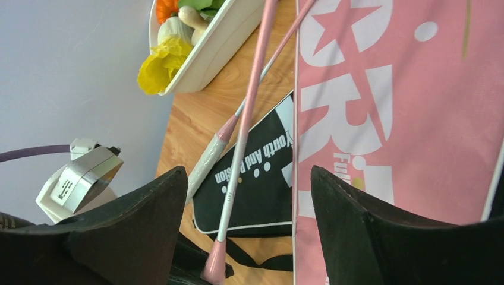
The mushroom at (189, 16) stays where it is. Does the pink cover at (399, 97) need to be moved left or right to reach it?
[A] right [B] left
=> B
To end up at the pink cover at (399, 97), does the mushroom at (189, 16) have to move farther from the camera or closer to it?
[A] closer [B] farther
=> A
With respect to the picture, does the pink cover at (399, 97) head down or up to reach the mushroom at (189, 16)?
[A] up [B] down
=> A
